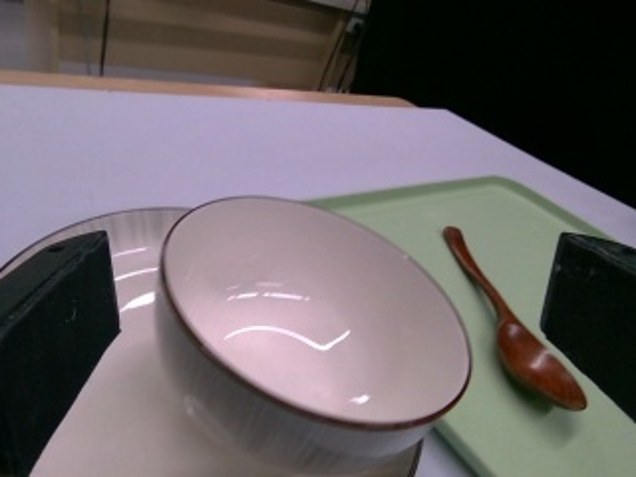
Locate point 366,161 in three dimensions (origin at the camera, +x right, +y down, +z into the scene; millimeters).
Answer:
(52, -84, 480)

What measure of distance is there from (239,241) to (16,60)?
253.9 cm

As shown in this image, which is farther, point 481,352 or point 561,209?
point 561,209

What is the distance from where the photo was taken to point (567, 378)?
251 millimetres

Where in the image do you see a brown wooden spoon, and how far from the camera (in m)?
(509, 328), 0.278 m

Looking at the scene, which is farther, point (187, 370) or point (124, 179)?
point (124, 179)

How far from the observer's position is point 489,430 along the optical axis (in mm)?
233

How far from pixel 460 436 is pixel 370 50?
164.5 centimetres

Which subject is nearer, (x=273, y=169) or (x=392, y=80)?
(x=273, y=169)

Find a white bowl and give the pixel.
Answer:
(311,318)

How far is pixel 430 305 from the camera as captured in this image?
0.188 metres

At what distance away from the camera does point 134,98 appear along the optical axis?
432 millimetres

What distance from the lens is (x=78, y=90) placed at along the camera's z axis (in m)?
0.407

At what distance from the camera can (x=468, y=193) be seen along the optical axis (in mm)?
484

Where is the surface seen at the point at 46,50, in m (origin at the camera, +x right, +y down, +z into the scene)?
(-0.919, -0.637, 1.384)

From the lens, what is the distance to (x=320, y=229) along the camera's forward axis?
20.9cm

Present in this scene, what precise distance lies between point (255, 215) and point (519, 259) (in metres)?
0.289

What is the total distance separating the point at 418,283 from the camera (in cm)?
19.6

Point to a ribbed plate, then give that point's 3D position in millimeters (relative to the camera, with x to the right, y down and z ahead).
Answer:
[120, 247], at (-103, 5, 218)

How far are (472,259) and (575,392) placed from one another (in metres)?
0.128
